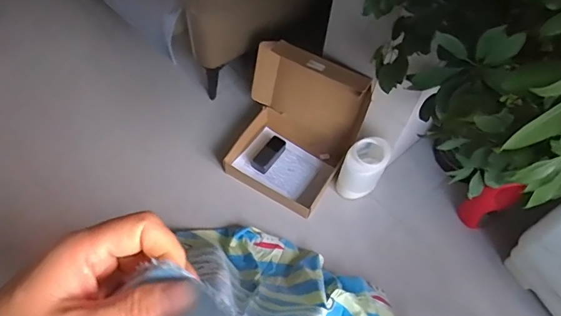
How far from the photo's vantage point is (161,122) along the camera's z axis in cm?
156.6

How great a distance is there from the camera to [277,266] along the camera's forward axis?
48.19 inches

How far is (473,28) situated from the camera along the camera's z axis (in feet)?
2.66

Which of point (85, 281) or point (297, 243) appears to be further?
point (297, 243)

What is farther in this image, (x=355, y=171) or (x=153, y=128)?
(x=153, y=128)

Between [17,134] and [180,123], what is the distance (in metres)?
1.10

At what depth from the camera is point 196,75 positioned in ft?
5.25

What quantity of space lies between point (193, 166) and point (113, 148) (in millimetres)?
321

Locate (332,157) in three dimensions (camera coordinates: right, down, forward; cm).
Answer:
(16.6, -0.3, 142.4)

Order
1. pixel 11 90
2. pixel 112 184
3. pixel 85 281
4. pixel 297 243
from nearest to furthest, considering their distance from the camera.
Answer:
pixel 85 281, pixel 297 243, pixel 112 184, pixel 11 90

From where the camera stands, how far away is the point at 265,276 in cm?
118.0

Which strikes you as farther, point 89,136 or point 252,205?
point 89,136

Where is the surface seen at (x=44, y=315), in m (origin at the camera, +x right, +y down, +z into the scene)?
(-0.107, 0.071, 0.200)

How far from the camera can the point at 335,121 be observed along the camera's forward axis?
1373 mm

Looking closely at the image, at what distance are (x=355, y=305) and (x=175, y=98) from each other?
3.126 feet

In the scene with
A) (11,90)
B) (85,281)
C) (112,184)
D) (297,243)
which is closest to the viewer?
(85,281)

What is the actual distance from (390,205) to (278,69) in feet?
1.84

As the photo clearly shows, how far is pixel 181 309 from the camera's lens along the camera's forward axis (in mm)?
214

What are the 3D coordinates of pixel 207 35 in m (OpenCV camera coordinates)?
(-0.221, -0.373, 1.346)

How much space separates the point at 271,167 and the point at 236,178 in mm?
119

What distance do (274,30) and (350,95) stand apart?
369mm

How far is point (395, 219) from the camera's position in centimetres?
138.8

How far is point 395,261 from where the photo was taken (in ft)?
4.39
